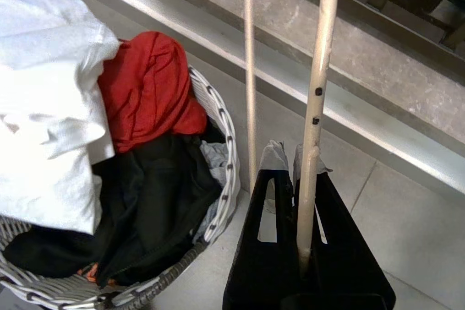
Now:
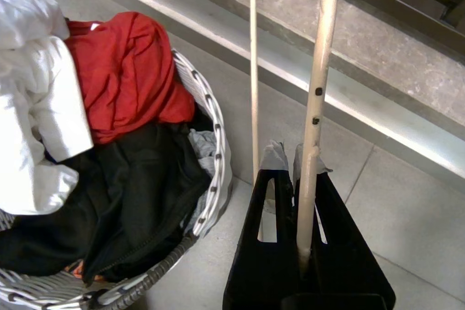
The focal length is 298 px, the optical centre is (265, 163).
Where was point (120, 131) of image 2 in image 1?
[137, 141]
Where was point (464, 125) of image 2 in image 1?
[463, 142]
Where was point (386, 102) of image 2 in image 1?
[389, 119]
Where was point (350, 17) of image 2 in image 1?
[355, 39]
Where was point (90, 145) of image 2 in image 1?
[112, 154]
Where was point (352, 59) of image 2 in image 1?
[357, 78]
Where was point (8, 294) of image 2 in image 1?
[27, 293]
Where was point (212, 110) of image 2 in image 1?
[225, 123]
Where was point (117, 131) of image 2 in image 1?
[135, 141]
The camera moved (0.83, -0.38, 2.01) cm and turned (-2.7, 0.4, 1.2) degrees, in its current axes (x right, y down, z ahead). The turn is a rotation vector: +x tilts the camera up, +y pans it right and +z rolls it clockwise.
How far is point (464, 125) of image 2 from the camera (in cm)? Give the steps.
Same point in image 1: (463, 142)
Lens distortion: small
With the camera's turn undone = (463, 142) rotated by (2.7, -0.4, -1.2) degrees = (460, 124)
Parallax in x = 460 − 464 = -4 px, too small to triangulate
Estimated depth ≈ 44.3 cm
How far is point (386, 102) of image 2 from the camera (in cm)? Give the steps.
Same point in image 1: (389, 119)
Lens distortion: small
With the camera's turn undone = (389, 119) rotated by (2.7, -0.4, -1.2) degrees = (386, 102)
Parallax in x = 386 − 386 = 0 px, too small to triangulate
Estimated depth ≈ 54.0 cm
